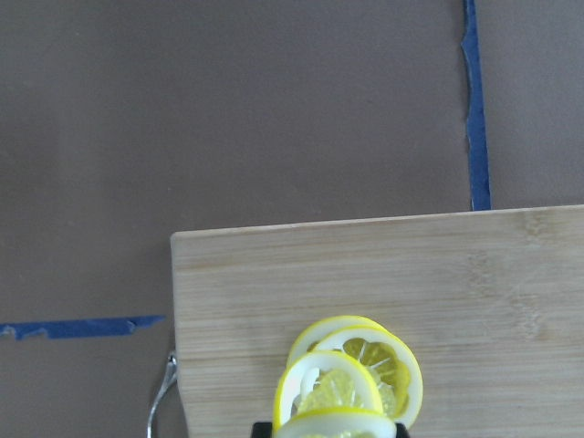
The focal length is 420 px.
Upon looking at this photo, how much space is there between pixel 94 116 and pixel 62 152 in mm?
28

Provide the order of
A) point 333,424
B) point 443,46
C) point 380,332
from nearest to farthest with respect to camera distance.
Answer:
point 333,424 < point 380,332 < point 443,46

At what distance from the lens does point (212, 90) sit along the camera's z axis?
24.1cm

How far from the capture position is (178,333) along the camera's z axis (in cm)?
22.0

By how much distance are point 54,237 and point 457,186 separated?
0.755ft

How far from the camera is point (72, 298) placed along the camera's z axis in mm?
242

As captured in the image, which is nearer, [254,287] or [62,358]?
[254,287]

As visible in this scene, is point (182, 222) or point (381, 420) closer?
point (381, 420)

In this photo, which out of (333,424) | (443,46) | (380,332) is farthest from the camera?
(443,46)

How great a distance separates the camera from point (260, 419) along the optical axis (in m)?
0.216

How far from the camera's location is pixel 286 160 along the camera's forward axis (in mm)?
237

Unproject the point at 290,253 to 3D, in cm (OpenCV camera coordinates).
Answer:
(-0.1, 1.8, 21.8)

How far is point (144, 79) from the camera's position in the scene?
244 mm

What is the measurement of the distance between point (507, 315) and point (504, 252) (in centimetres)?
3.2

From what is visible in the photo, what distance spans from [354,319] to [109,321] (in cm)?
13.9

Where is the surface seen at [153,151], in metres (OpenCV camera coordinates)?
(-0.080, -0.038, 0.242)

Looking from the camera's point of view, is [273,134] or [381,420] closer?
[381,420]

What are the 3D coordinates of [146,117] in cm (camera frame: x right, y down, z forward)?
(-8.4, -5.8, 24.3)

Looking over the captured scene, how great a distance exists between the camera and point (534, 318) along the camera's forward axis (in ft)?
0.695

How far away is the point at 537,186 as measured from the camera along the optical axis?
0.229m

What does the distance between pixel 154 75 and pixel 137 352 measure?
0.159 metres

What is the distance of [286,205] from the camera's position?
23.6 centimetres

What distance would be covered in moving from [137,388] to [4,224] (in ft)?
0.403
